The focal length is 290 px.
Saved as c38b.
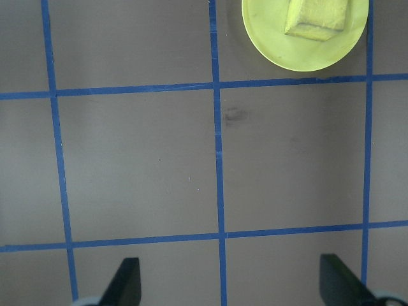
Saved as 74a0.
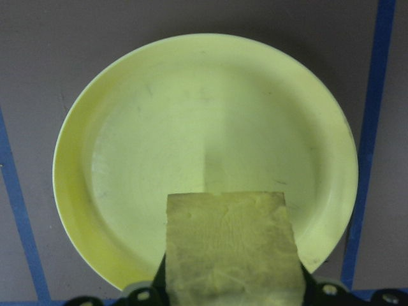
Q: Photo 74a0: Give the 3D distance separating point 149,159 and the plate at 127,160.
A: roughly 14 millimeters
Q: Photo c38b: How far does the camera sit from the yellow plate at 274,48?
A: roughly 435 millimeters
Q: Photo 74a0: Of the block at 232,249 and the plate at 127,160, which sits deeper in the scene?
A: the plate
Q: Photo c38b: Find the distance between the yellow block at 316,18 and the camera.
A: roughly 381 millimeters
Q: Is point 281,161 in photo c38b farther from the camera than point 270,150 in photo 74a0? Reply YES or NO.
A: YES
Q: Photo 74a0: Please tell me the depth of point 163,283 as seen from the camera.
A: roughly 120 millimeters
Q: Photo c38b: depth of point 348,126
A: roughly 463 millimeters
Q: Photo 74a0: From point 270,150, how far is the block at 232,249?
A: roughly 82 millimeters
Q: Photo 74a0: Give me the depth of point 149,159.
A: roughly 191 millimeters
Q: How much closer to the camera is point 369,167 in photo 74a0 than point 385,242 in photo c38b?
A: 296 millimeters
